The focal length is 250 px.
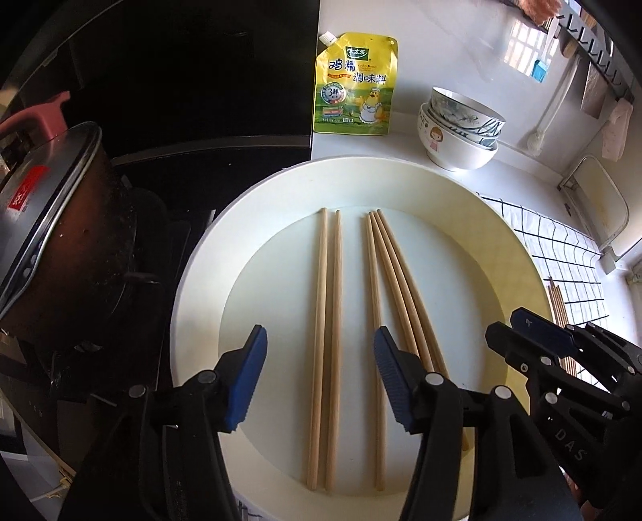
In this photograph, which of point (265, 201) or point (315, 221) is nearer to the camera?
point (265, 201)

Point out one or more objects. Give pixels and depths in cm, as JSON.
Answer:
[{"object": "yellow-green pouch", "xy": [355, 83], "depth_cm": 28.8}, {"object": "cream plate", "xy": [461, 192], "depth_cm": 19.4}]

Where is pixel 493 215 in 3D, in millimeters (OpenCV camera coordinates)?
(161, -49, 183)

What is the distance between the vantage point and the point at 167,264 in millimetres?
169

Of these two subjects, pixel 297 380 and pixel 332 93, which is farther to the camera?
pixel 332 93

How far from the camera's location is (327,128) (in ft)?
1.11

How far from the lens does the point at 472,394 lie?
0.224 feet

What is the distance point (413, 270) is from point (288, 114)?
0.850ft

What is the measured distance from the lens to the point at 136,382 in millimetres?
155

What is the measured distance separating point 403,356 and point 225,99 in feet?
1.14

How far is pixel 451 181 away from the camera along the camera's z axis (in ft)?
0.63

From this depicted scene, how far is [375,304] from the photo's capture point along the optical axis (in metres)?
0.19

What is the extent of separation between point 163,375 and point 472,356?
26.6 centimetres

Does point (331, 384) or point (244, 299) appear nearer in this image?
point (331, 384)

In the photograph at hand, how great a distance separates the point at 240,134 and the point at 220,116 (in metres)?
0.04

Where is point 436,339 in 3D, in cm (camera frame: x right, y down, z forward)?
(9.3, 5.7, 17.7)

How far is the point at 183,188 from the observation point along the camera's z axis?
26.8cm

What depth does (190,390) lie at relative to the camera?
0.07m
